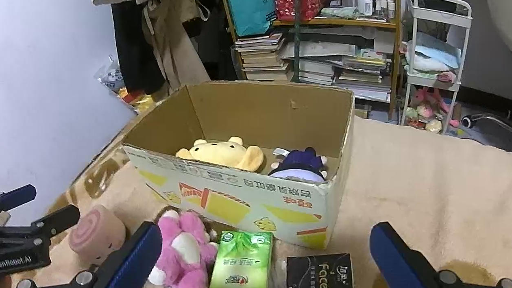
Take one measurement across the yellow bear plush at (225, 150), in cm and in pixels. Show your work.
Actual size ≈ 10.0 cm
Opposite edges: (193, 144), (264, 158)
Size in the image = √((264 − 193)² + (158 − 144)²) = 72 px
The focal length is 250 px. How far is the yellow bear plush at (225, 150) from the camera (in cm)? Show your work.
Depth = focal length × actual size ÷ size in the image = 250 × 10.0 ÷ 72 = 34.7 cm
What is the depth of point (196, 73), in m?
1.08
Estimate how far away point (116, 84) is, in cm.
99.1
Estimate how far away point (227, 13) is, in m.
0.91
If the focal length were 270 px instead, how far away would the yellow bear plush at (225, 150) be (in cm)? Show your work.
Depth = focal length × actual size ÷ size in the image = 270 × 10.0 ÷ 72 = 37.5 cm
